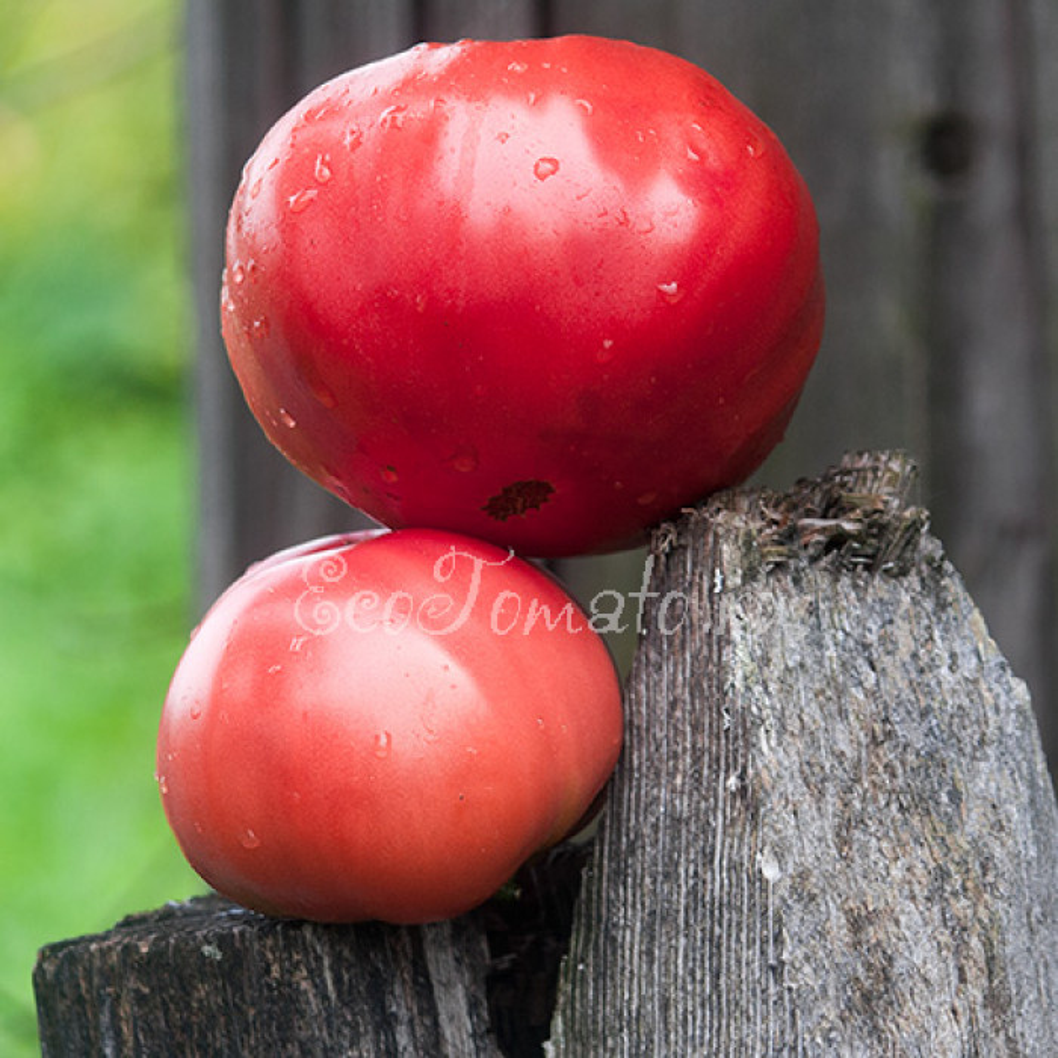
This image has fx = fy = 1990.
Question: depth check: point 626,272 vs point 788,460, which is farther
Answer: Point 788,460 is deeper.

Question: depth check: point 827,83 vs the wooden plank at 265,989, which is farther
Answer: Point 827,83 is deeper.

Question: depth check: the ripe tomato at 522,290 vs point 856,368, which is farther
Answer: Point 856,368 is deeper.

